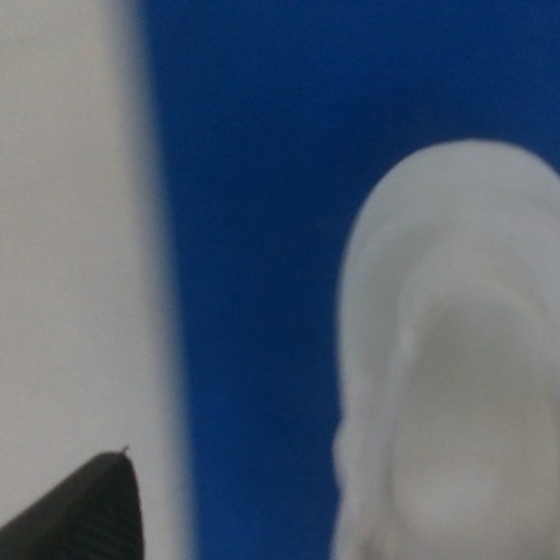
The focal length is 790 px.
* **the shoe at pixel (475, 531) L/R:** right
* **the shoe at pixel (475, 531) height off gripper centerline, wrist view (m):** 0.038 down
